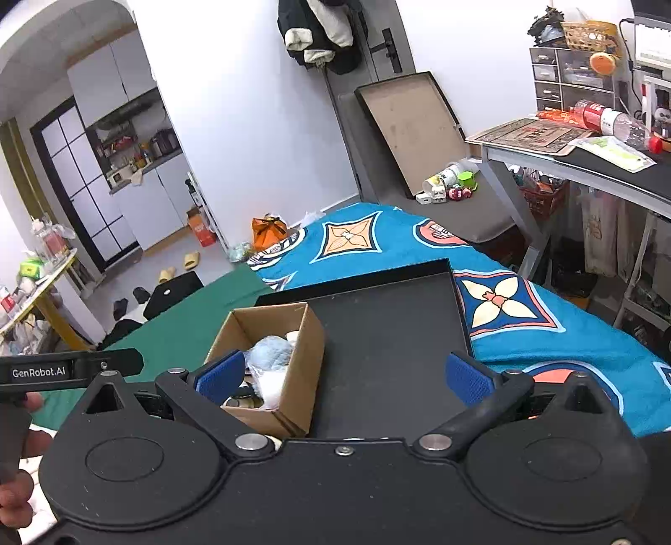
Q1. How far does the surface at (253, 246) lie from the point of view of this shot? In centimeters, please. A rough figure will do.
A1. approx. 170 centimetres

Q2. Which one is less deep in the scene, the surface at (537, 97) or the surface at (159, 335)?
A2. the surface at (537, 97)

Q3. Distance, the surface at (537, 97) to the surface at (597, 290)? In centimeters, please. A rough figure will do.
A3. approx. 55 centimetres

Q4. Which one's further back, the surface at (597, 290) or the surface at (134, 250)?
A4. the surface at (134, 250)

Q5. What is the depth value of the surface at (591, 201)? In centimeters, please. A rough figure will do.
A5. approx. 58 centimetres

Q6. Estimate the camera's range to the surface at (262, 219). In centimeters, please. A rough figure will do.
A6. approx. 166 centimetres

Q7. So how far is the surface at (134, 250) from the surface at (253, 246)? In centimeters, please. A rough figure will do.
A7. approx. 211 centimetres

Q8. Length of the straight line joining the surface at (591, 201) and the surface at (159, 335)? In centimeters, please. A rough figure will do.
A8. approx. 116 centimetres

